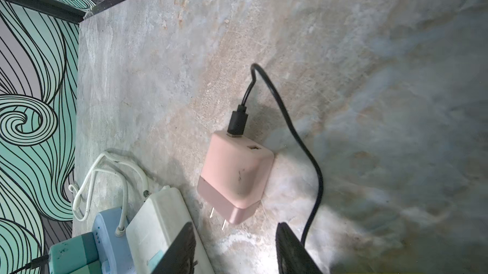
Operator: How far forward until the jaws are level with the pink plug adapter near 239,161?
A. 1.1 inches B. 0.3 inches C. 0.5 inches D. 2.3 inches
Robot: A
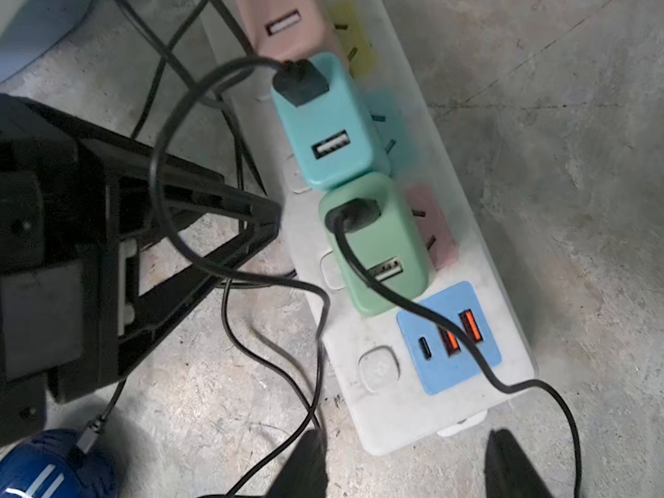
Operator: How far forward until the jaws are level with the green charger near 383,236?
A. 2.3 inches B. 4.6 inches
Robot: A
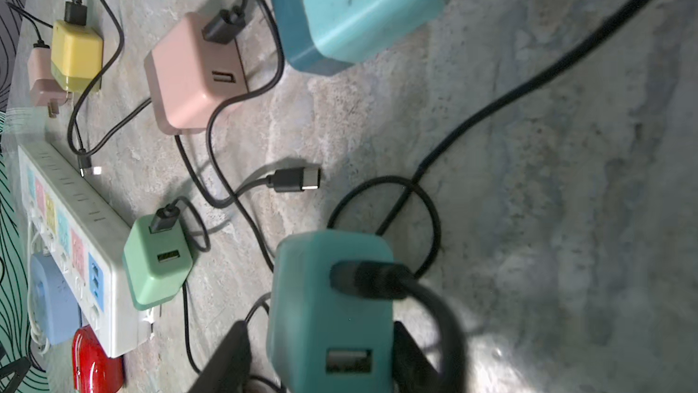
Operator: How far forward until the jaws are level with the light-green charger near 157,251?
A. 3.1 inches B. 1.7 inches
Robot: A
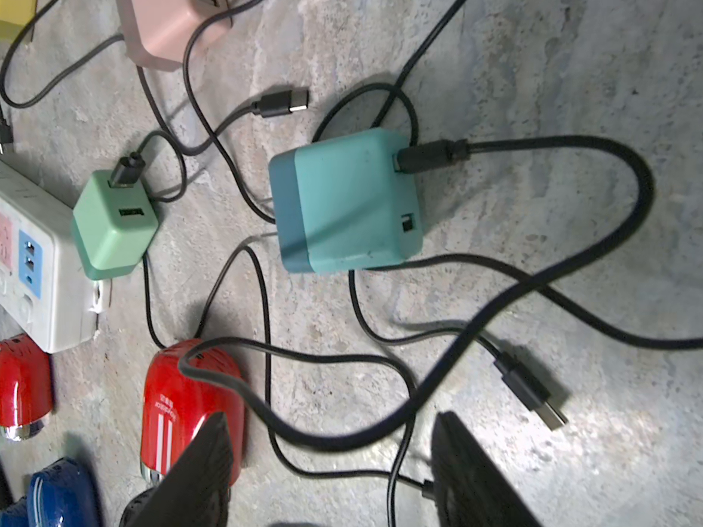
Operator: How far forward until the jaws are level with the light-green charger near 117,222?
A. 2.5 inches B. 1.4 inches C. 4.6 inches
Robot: C
